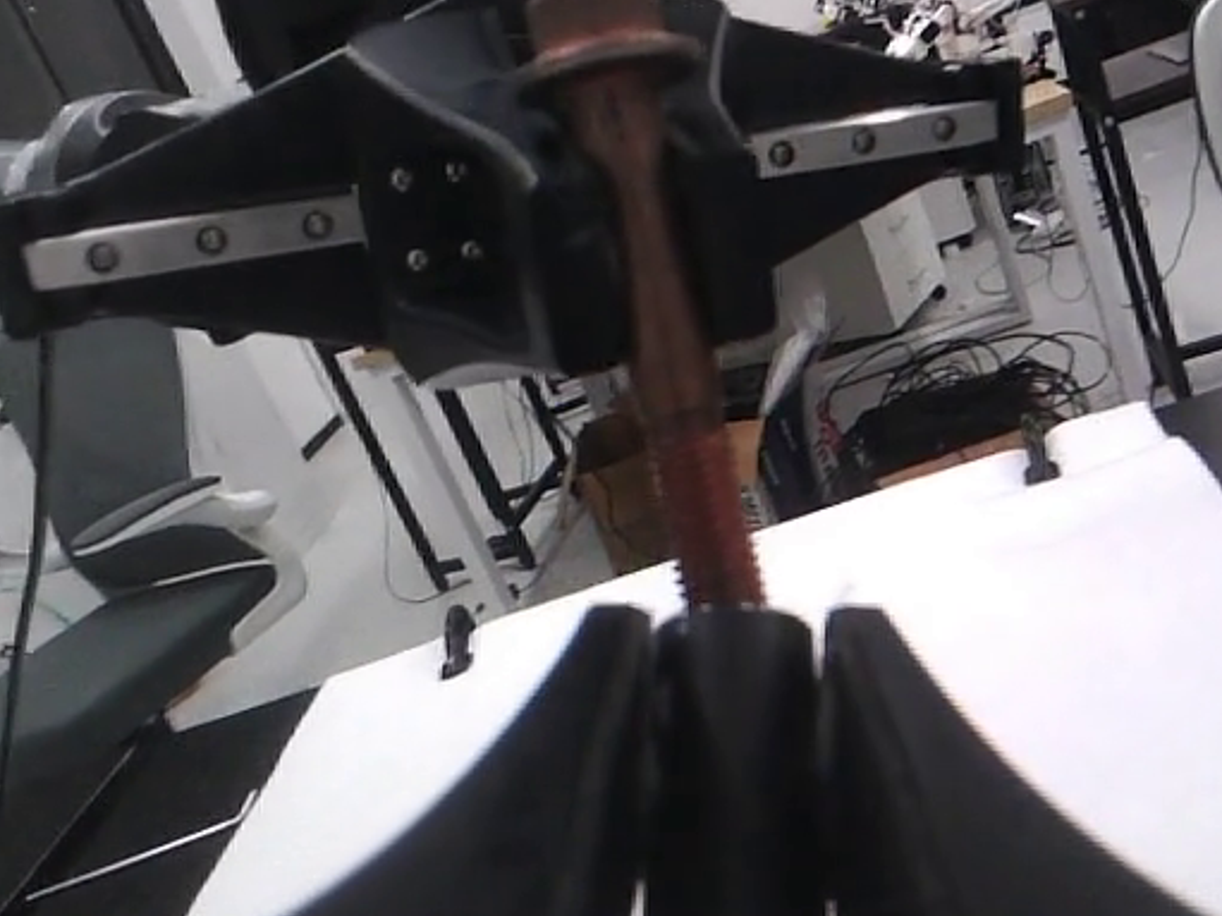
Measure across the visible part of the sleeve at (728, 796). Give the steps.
True size ≈ 1.5 cm
Endpoints: (656, 796), (819, 796)
Size in pixels = 819 - 656 = 163 px
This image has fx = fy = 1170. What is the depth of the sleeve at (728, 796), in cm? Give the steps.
Depth = focal length * true size / size in pixels = 1170 * 1.5 / 163 = 10.8 cm
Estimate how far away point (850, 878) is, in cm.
9.8
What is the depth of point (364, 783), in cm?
69.9
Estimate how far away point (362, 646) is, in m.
2.699
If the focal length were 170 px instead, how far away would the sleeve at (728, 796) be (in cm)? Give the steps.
Depth = focal length * true size / size in pixels = 170 * 1.5 / 163 = 1.6 cm
